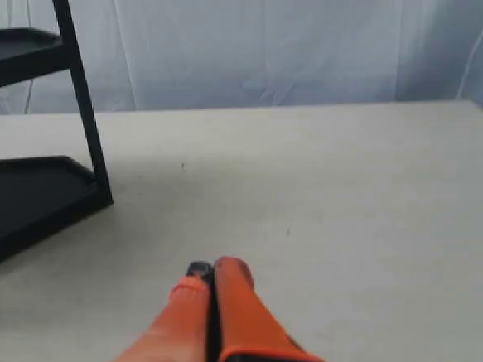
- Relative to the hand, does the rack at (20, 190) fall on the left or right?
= left
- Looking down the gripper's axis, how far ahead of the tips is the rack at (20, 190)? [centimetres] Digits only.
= 33.2
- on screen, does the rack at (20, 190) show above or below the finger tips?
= above
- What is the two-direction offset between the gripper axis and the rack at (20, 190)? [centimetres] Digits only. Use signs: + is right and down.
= (-21.7, 9.9)
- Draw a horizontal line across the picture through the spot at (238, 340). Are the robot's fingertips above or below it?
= above
